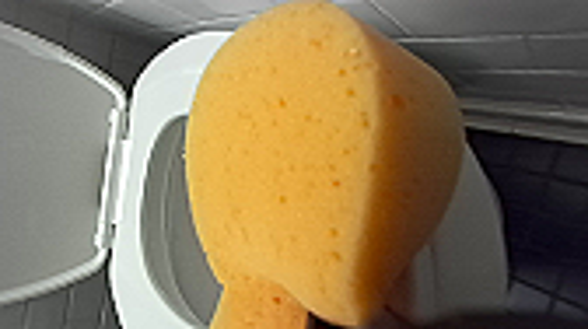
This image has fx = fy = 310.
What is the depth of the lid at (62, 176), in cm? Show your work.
True size ≈ 32.7 cm
Opposite edges: (62, 285), (63, 50)
Size in pixels = √((63 − 62)² + (285 − 50)²) = 235 px
Distance from the camera = focal length × true size ÷ size in pixels = 310 × 32.7 ÷ 235 = 43.1 cm
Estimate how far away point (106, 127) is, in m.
0.450
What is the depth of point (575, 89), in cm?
27.6
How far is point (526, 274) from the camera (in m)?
0.454
